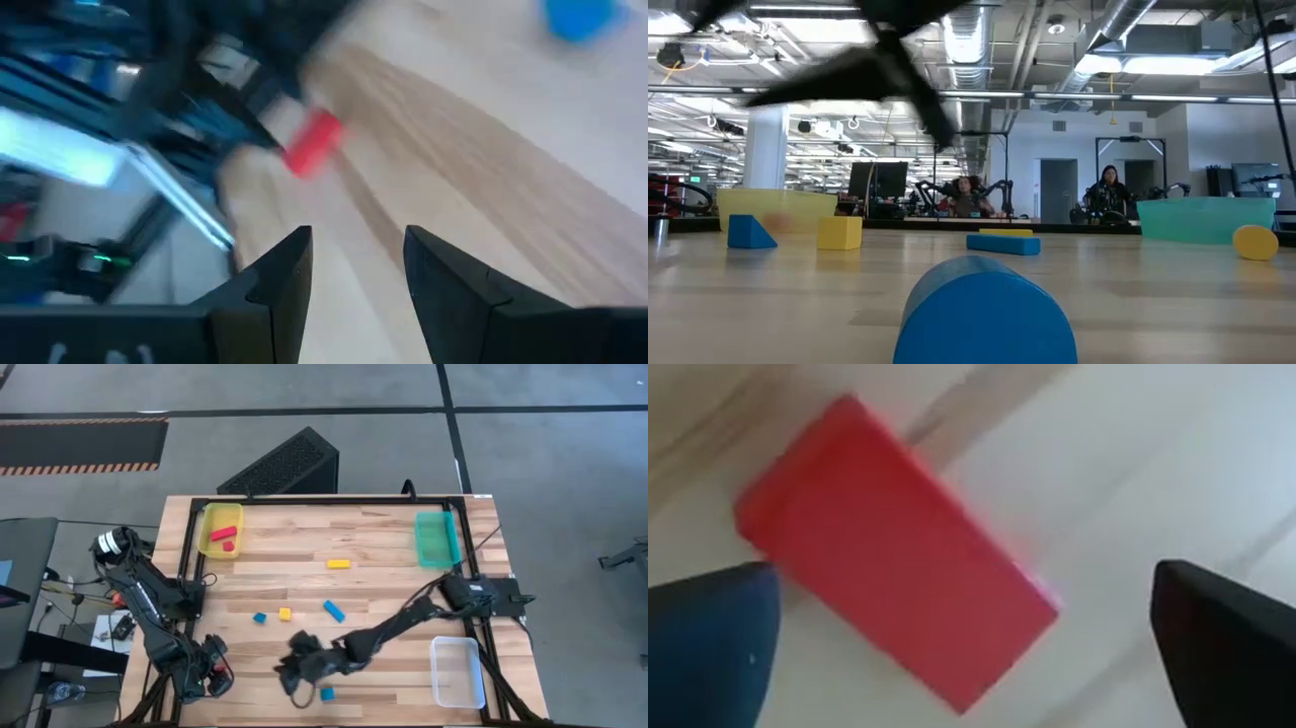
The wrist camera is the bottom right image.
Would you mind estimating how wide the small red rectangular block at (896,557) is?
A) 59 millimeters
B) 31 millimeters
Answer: B)
